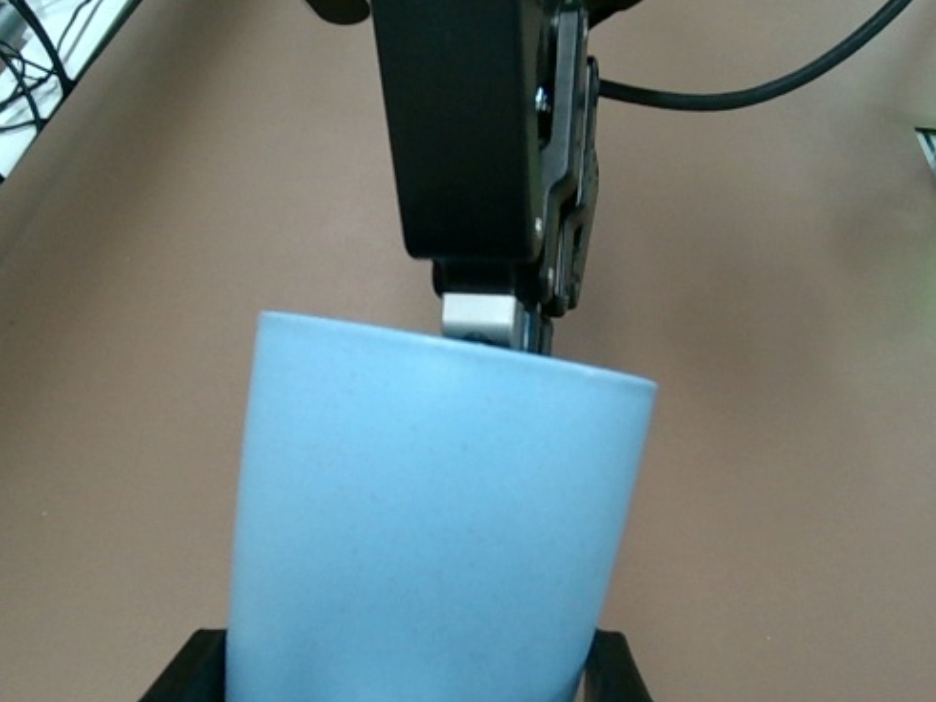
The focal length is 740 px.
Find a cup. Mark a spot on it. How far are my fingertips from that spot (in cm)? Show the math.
Where the fingertips would meet: pixel (409, 657), depth ≈ 16.4 cm
Cup: pixel (435, 493), depth ≈ 13.0 cm
Forward = object depth - fingertip depth = 13.0 - 16.4 = -3.4 cm
Right of the fingertips ≈ 0.7 cm
Down from the fingertips ≈ -4.2 cm
Straight-line distance = √(forward² + right² + down²) = √((-3.4)² + 0.7² + (-4.2)²) = 5.4 cm
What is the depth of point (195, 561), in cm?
47.0
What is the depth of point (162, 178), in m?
0.675
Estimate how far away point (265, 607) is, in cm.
14.9
